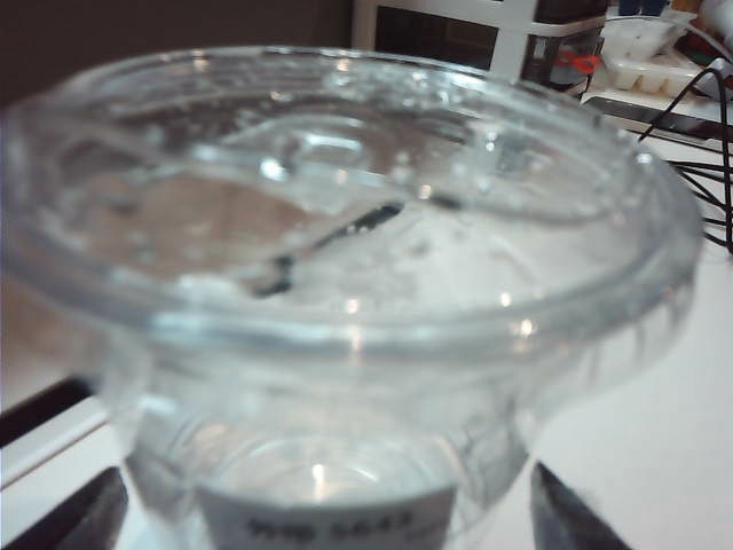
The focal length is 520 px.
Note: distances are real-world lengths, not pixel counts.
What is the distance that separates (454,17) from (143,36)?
201mm

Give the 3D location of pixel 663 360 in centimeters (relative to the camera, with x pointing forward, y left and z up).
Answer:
(23.1, -12.7, -3.7)

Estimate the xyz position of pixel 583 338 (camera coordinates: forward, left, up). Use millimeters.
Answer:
(242, -96, -29)

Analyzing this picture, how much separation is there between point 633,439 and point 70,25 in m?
0.31

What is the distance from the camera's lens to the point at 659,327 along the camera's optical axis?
0.827ft

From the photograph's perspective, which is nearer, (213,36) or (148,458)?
(148,458)

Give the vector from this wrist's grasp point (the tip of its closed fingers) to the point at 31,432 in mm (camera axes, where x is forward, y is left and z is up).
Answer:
(74, 103, -13)

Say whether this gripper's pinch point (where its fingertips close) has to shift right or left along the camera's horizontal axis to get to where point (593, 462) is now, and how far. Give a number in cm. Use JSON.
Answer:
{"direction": "right", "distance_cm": 8.4}

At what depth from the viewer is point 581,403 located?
0.20 metres

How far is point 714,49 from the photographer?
741 millimetres

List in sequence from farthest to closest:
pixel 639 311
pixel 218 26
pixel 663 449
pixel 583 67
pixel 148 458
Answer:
1. pixel 583 67
2. pixel 218 26
3. pixel 639 311
4. pixel 663 449
5. pixel 148 458

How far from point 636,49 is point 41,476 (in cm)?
73.2

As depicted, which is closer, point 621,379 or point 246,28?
point 621,379

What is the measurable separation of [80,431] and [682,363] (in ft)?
0.78

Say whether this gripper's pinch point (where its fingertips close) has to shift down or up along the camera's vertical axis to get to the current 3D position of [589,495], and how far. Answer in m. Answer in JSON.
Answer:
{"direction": "down", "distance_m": 0.033}

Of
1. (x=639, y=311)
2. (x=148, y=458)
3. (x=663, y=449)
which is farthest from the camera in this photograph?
(x=639, y=311)

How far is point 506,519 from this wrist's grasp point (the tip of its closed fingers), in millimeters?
90

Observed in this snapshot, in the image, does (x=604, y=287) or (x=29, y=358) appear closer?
(x=29, y=358)

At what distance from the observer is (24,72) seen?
24.5 cm

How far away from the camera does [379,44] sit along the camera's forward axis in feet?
1.32

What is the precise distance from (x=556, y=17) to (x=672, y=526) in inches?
11.77

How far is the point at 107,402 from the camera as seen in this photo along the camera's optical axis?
185 mm

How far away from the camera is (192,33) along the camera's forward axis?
307 millimetres

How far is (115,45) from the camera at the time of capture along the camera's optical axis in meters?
0.27

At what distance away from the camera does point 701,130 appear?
1.694 ft

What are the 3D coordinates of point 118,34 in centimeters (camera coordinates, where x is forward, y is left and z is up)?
(27.3, 13.5, 12.6)

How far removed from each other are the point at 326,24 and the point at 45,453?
13.33 inches
